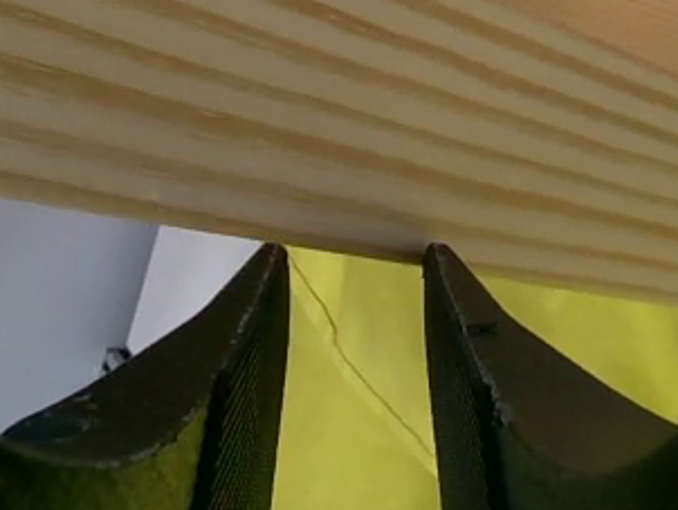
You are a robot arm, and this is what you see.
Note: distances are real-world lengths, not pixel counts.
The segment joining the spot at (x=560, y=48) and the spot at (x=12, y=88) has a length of 9.0 centimeters.
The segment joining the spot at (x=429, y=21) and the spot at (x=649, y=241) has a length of 8.2 centimeters.
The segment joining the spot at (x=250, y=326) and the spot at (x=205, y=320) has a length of 0.7 centimeters.
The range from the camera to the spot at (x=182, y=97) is 12.2 centimeters.
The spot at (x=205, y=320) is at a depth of 11.0 centimeters.
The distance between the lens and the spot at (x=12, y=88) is 11.2 centimeters.
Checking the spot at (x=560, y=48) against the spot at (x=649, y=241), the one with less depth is the spot at (x=560, y=48).
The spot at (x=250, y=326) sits 10.7 centimeters from the camera.
